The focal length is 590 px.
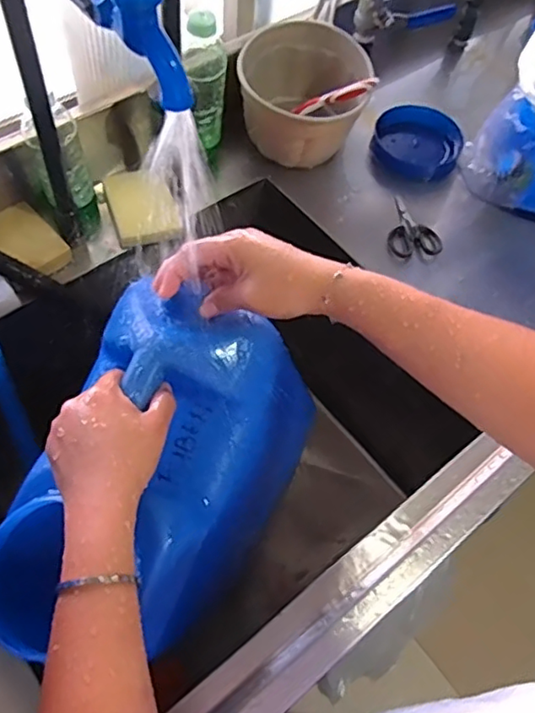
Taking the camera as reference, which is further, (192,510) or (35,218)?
(35,218)

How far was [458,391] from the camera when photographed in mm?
413

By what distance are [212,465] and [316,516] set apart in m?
0.49

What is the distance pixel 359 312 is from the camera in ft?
1.41

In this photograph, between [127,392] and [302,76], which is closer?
[127,392]

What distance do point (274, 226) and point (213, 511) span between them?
0.42 m

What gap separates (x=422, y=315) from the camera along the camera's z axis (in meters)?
0.41

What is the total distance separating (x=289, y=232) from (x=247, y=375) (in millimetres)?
338

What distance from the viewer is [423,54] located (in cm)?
98.9

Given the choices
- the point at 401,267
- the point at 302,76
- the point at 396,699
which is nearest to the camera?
the point at 401,267

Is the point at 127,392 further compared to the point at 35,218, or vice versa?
the point at 35,218

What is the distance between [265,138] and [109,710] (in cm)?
66.0

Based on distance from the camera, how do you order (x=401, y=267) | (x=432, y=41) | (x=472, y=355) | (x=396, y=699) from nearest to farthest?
(x=472, y=355) → (x=401, y=267) → (x=432, y=41) → (x=396, y=699)

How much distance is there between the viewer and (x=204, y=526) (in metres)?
0.49

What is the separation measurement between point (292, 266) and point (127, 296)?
0.538 ft

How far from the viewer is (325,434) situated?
3.255 ft

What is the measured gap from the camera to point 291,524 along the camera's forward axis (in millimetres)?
935

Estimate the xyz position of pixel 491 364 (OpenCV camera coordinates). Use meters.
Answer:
(0.147, 0.006, 0.395)

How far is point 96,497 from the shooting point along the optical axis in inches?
15.77

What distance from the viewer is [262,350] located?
500 millimetres

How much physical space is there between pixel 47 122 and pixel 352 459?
26.35 inches

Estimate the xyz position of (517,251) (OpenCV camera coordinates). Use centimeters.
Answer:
(31.8, -13.3, 76.2)

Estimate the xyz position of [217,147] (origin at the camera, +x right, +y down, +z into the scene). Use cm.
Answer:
(-6.7, -27.9, 78.5)
